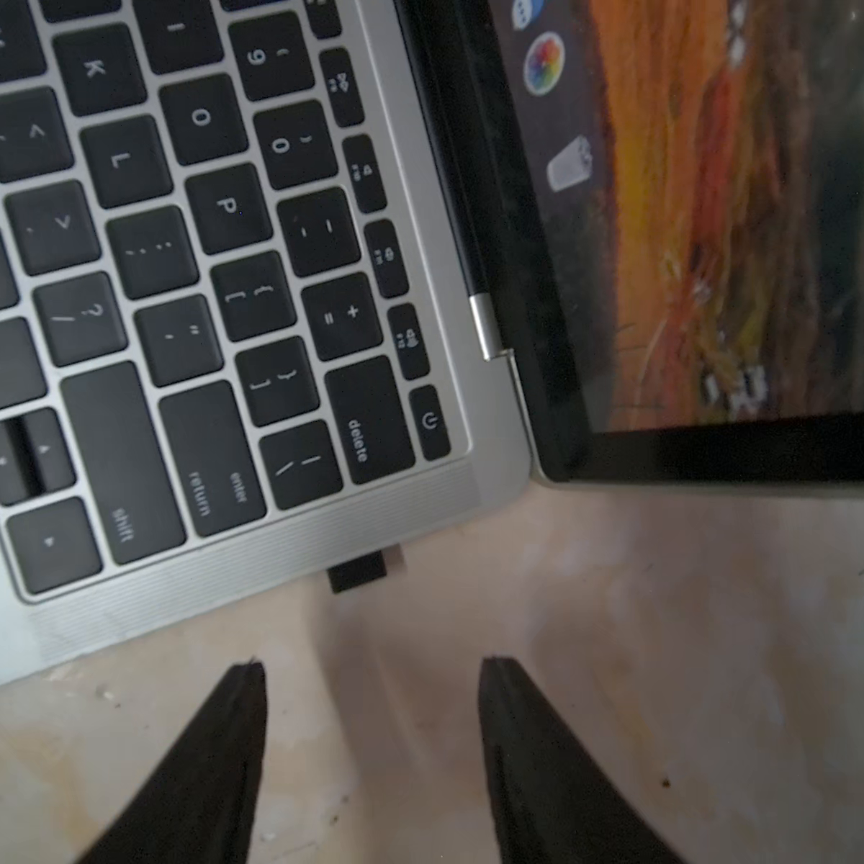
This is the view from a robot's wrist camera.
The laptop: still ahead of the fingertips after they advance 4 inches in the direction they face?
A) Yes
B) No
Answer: B)
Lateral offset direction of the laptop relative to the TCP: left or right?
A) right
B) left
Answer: B)
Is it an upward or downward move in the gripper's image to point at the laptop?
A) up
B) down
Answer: A)
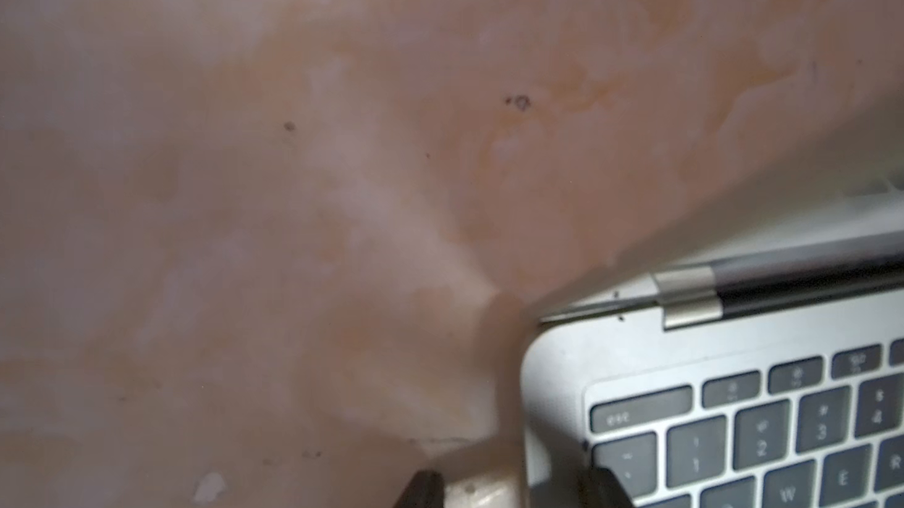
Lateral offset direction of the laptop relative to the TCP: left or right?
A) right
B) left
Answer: A)
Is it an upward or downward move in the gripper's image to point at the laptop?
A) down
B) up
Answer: B)
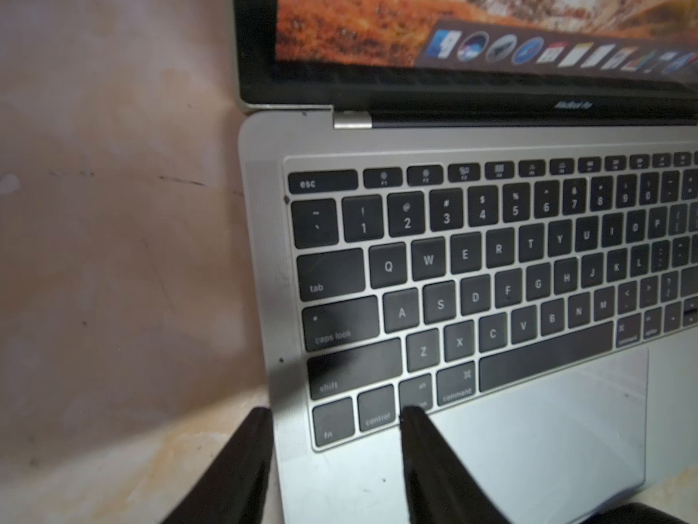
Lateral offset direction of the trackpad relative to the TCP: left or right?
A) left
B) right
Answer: B)
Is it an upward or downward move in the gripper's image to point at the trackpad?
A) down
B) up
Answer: A)
